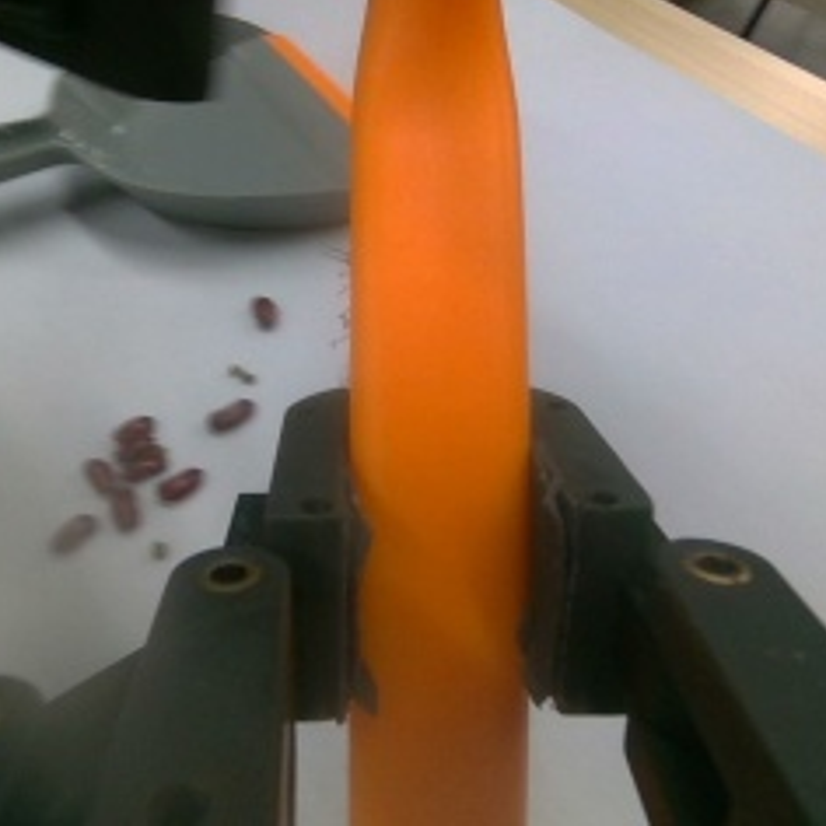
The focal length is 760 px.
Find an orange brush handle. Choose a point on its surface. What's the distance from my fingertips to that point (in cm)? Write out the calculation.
Where the fingertips would meet: pixel (416, 449), depth: about 11.2 cm
Orange brush handle: pixel (439, 250), depth: about 8.2 cm
Forward = object depth - fingertip depth = 8.2 - 11.2 = -3.0 cm
Right of the fingertips: about 0.0 cm
Down from the fingertips: about -2.3 cm
Total distance = sqrt(forward^2 + right^2 + down^2) = sqrt((-3.0)^2 + 0.0^2 + (-2.3)^2) = 3.8 cm
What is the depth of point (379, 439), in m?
0.085
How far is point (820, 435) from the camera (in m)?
0.269
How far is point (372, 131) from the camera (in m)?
0.086
